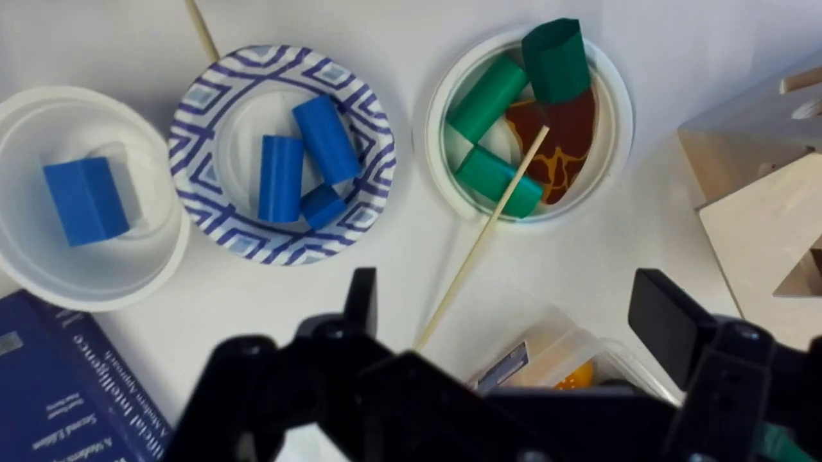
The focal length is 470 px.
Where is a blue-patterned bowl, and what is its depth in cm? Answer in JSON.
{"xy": [241, 98], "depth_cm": 33.0}
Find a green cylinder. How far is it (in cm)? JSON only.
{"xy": [495, 92], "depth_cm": 33.1}
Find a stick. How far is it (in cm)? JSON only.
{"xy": [543, 132], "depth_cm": 32.0}
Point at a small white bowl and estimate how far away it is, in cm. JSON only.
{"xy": [609, 151], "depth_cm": 35.8}
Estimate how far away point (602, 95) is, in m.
0.348
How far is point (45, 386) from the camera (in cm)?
37.4
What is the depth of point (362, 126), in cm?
34.0
